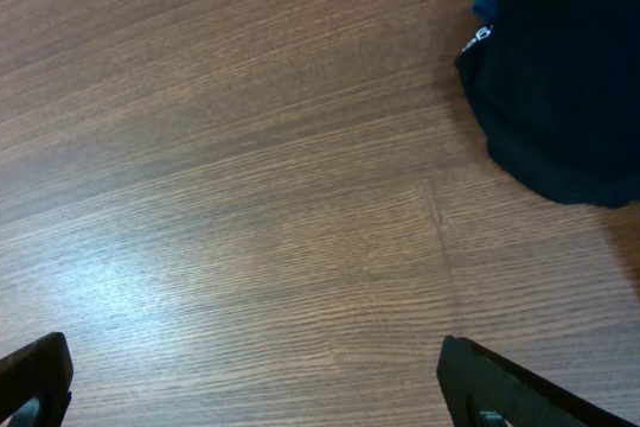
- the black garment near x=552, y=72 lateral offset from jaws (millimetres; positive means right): 152
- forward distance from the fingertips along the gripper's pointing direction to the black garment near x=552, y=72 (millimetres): 142
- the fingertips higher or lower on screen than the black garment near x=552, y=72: lower
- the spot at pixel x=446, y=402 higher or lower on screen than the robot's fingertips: lower
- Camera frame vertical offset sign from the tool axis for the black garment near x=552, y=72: up
